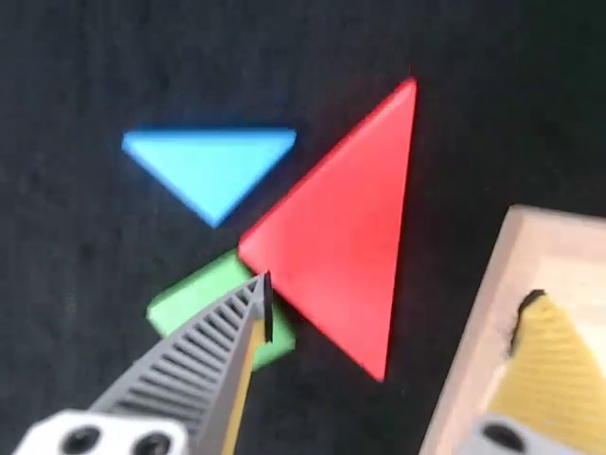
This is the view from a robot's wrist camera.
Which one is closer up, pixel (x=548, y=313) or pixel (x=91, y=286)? pixel (x=548, y=313)
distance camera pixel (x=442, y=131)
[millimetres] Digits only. 125
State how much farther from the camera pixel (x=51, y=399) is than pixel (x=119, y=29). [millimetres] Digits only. 45
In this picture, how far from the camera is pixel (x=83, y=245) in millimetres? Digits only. 137
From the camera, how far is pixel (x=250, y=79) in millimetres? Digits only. 119
